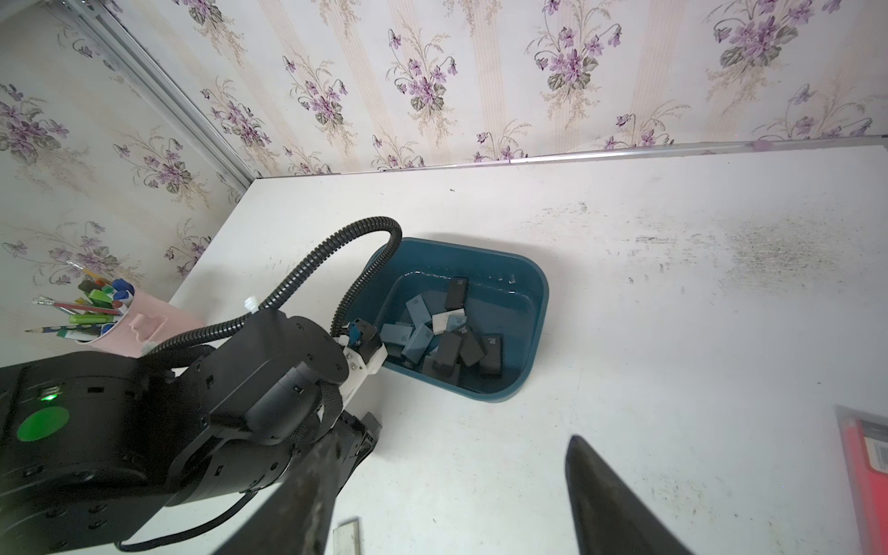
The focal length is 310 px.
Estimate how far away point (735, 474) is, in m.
0.276
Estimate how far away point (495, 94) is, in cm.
51.8
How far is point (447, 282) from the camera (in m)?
0.459
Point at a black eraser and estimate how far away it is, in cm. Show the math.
Pixel: (470, 349)
Endpoints: (457, 329), (476, 362)
Span in pixels = √((476 − 457)² + (362 − 329)²) = 38 px
Actual span ≈ 4.3 cm
Depth = focal length × actual span ÷ span in pixels = 310 × 4.3 ÷ 38 = 35.1 cm
